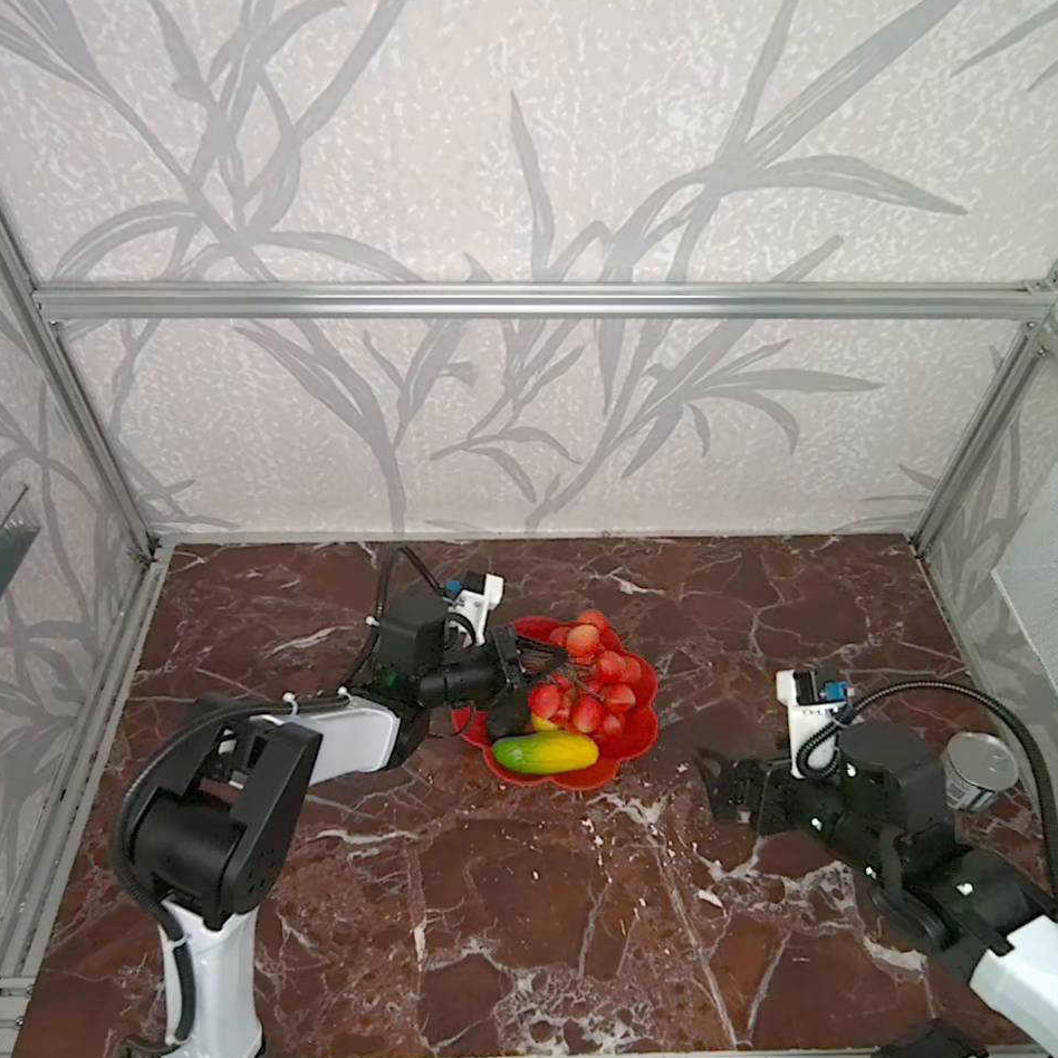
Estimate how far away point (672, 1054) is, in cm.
80.6
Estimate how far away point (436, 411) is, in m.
1.116
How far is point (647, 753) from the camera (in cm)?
95.9
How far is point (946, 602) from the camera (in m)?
1.223
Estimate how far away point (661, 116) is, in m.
0.838
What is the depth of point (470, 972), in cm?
84.3
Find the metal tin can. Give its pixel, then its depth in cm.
(975, 763), 94.0 cm
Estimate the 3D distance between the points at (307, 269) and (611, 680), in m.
0.590
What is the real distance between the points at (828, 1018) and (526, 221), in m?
0.900
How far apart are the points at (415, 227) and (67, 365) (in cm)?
46.5
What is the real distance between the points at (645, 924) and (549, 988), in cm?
12.3
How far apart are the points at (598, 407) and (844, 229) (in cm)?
35.3
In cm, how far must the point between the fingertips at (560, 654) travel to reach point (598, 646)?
4.3
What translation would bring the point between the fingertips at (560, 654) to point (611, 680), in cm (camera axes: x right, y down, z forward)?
5.6, 2.9, -0.2
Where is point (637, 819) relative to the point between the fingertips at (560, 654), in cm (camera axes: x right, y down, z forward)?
9.2, 19.3, 2.9
